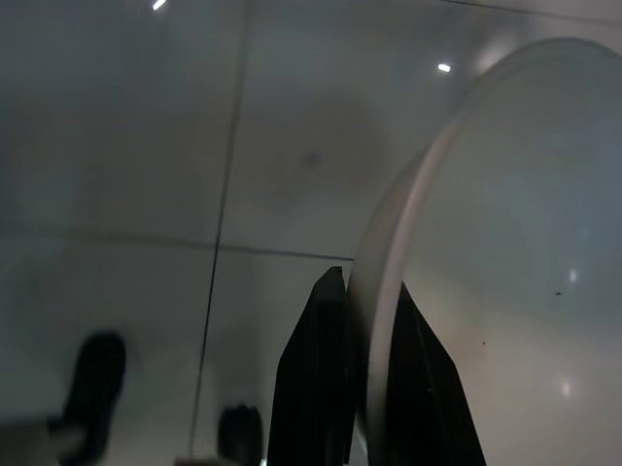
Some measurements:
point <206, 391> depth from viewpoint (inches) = 25.0
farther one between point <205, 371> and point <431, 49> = point <431, 49>
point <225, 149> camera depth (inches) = 28.0
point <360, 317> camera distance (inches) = 3.0
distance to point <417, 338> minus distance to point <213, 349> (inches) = -22.3
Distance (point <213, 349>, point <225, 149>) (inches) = 13.6
